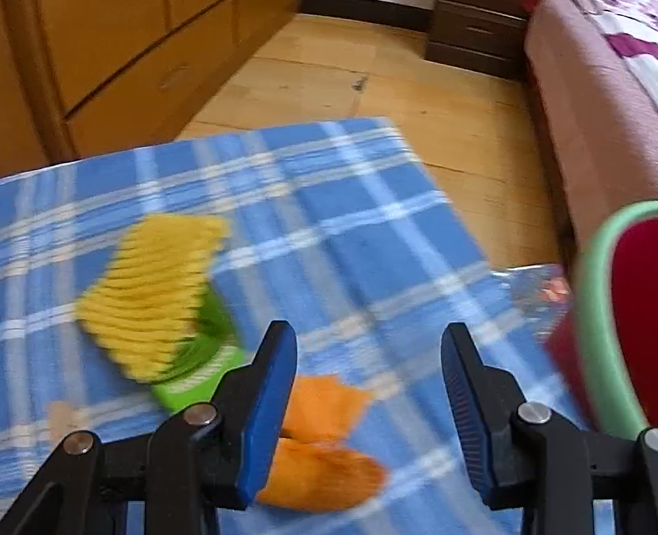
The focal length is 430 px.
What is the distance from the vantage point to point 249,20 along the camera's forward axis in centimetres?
135.7

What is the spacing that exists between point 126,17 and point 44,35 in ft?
0.80

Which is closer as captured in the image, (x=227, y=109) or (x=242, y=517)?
(x=242, y=517)

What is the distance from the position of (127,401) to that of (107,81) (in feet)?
2.75

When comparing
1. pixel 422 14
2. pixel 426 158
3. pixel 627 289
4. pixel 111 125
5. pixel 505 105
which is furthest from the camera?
pixel 422 14

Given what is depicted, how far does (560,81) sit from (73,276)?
4.106ft

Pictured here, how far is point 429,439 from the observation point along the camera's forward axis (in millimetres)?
189

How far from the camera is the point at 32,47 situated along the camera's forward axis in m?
0.55

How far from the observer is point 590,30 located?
3.096 feet

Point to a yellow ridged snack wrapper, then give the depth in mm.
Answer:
[155,291], 193 mm

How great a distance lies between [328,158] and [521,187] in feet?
3.37

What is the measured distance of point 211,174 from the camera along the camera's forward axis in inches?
11.64

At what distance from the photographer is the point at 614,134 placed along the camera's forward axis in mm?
700

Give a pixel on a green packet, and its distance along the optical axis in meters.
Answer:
[201,362], 0.200 meters

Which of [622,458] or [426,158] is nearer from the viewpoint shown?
[622,458]

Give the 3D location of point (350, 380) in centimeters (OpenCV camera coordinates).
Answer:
(1.0, 5.6, 20.8)

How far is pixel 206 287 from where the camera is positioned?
0.20 m

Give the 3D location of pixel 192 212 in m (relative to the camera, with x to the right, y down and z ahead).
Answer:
(-0.091, -0.035, 0.271)

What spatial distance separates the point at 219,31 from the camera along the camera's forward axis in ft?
3.83
